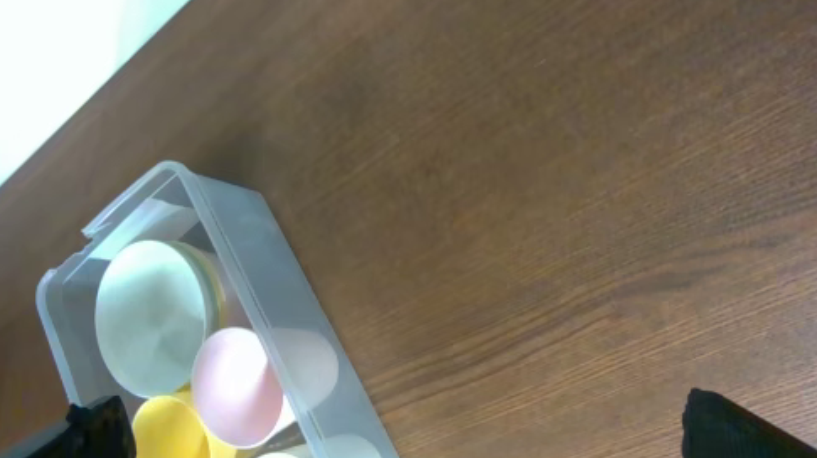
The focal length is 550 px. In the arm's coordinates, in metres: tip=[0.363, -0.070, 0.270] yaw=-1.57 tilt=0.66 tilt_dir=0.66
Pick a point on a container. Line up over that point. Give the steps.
Container: pixel (282, 305)
Spot straight below the gripper: (584, 313)
Gap right in the picture ≈ -0.195 m
Gap up in the picture ≈ 0.001 m
Picture right, in the arm's axes = (cos(yaw), sin(yaw)) = (cos(-1.57), sin(-1.57)) = (0.001, -1.000)
Picture up, in the arm's axes = (-sin(yaw), cos(yaw)) = (1.000, 0.001)
Move = gap right × picture right + gap up × picture up = -0.195 × (0.001, -1.000) + 0.001 × (1.000, 0.001) = (0.001, 0.195) m
Goal = tip + move = (0.363, -0.070) + (0.001, 0.195) = (0.364, 0.125) m
Distance to move = √(0.001² + 0.195²) = 0.195 m
Lined up to begin with (within 0.02 m)? 0.195 ≥ 0.02, so no
